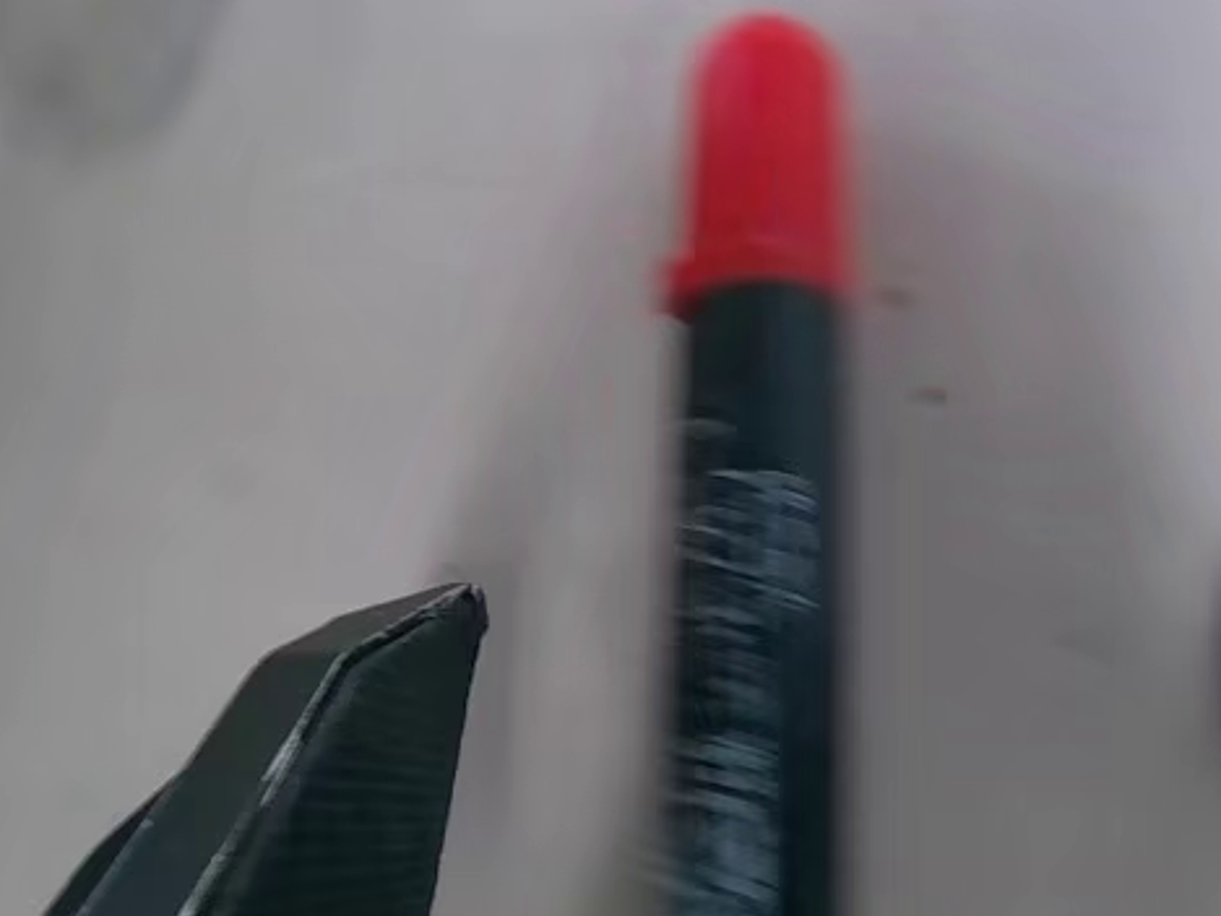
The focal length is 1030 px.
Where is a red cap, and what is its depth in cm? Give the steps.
Position in the image: (764, 214)
Edges: (691, 163), (842, 163)
Span in pixels = 842 - 691 = 151 px
Actual span: about 1.6 cm
Distance = focal length * actual span / span in pixels = 1030 * 1.6 / 151 = 10.9 cm
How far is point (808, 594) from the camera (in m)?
0.091
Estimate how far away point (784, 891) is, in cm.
8.2
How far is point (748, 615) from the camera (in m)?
0.089
